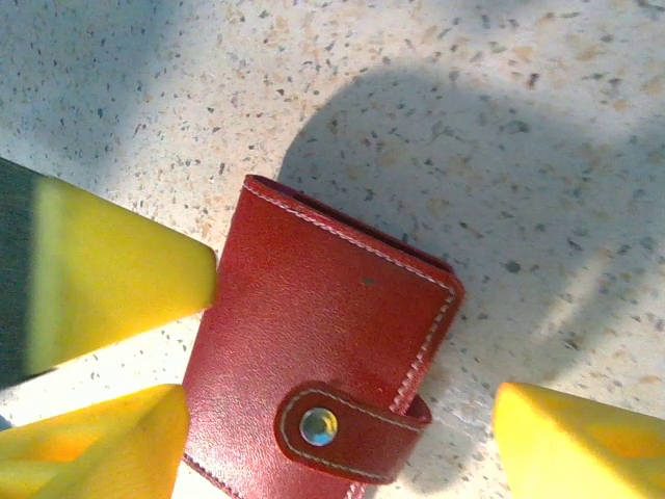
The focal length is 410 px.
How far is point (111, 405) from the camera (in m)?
0.079
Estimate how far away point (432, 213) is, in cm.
11.8
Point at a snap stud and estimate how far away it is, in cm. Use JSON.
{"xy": [317, 424], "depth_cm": 10.8}
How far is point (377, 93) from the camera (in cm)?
12.1
